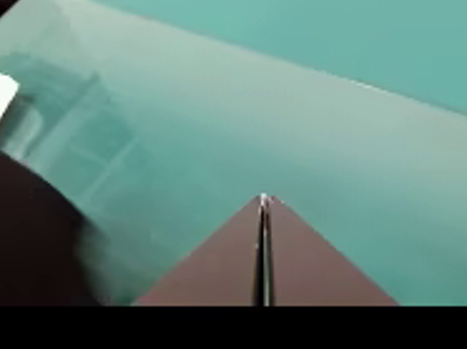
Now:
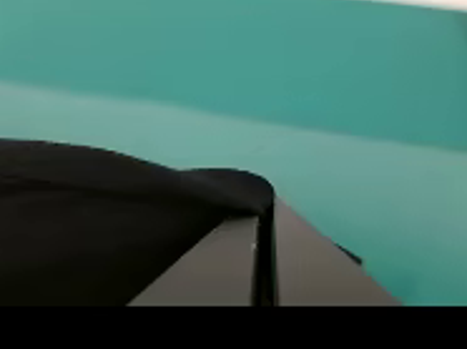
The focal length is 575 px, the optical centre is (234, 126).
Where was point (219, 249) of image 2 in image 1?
on the gripper
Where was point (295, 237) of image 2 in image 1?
on the gripper
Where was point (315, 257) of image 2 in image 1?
on the gripper
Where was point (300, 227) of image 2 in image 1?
on the gripper
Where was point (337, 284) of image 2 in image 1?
on the gripper
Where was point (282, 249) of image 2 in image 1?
on the gripper
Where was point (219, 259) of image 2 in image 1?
on the gripper
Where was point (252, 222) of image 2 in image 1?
on the gripper
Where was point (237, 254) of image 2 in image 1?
on the gripper
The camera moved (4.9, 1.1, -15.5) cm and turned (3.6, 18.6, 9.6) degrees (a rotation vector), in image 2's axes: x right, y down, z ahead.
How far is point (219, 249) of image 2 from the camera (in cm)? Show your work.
Same point in image 1: it moves with the camera, so can't triangulate
Depth ≈ 12.6 cm
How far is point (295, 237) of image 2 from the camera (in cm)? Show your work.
Same point in image 1: it moves with the camera, so can't triangulate
Depth ≈ 13.4 cm
